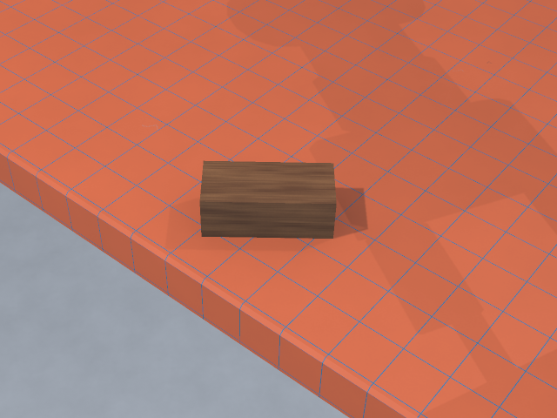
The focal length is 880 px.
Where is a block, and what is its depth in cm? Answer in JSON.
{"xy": [267, 199], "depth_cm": 42.2}
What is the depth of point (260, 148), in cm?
48.7
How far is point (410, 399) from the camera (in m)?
0.37
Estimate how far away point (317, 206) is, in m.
0.42
